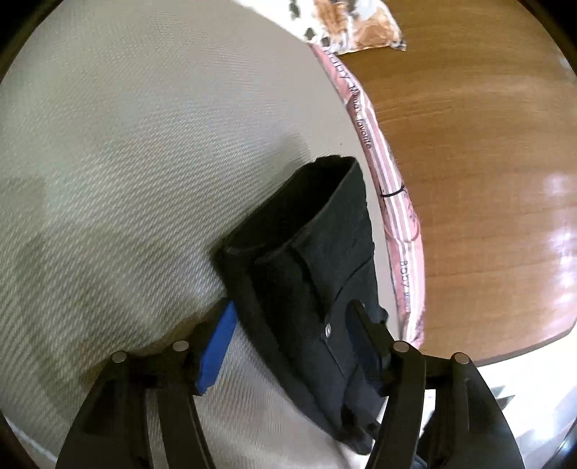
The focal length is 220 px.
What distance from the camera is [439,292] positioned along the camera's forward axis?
0.725m

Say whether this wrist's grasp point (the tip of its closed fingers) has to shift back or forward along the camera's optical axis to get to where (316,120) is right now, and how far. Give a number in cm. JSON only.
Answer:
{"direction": "forward", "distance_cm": 13.1}

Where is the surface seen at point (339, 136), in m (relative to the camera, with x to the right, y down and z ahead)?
(0.085, -0.180, 0.336)

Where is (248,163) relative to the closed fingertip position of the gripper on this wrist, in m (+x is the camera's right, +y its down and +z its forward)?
(-0.026, -0.087, 0.005)

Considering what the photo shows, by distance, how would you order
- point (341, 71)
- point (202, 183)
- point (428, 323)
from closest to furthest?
point (202, 183)
point (341, 71)
point (428, 323)

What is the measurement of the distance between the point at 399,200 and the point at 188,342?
543 millimetres

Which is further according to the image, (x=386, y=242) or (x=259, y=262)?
(x=386, y=242)

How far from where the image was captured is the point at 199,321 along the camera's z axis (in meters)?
0.092

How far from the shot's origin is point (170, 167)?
0.284ft

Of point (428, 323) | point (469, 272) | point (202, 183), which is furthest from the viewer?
point (428, 323)

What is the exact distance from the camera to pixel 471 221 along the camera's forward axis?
0.554 metres

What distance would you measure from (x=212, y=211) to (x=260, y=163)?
60mm

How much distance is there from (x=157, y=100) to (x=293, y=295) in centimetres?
11.8

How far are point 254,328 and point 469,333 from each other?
3.707 ft

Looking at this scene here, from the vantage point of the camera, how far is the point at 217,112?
0.114m

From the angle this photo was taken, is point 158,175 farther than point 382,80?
No

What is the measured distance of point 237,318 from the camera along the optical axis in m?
0.107

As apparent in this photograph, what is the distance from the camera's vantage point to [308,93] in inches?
10.13

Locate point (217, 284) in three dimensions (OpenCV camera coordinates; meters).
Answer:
(-0.035, 0.020, 0.104)

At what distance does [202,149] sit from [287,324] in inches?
3.97

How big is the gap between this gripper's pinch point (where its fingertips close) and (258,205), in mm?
63

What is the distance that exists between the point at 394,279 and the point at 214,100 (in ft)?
2.035

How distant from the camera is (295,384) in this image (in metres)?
0.121

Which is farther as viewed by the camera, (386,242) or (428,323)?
(428,323)

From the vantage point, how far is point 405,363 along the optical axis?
0.061 metres

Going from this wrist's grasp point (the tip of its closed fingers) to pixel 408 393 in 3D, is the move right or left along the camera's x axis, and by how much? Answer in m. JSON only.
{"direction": "right", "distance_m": 0.036}

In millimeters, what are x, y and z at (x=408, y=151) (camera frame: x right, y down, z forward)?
(369, -284, 571)
